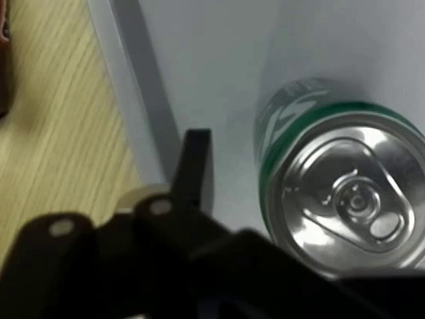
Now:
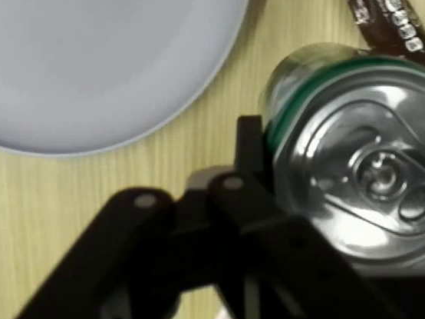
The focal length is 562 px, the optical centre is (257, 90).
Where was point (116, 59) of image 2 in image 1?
out of view
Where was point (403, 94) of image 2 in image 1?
moved
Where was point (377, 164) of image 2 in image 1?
moved
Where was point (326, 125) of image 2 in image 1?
moved
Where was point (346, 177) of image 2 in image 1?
moved
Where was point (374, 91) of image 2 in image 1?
moved
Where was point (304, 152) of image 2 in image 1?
moved
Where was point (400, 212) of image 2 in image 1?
moved
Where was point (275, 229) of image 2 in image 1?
on the gripper
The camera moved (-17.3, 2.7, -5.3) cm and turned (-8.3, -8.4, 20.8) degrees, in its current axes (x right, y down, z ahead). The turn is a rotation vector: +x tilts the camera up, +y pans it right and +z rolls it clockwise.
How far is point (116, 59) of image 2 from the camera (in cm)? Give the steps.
In image 1: out of view, so can't triangulate
Estimated depth ≈ 35.3 cm
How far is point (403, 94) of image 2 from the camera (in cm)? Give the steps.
In image 1: it moved, so can't triangulate
Estimated depth ≈ 14.4 cm
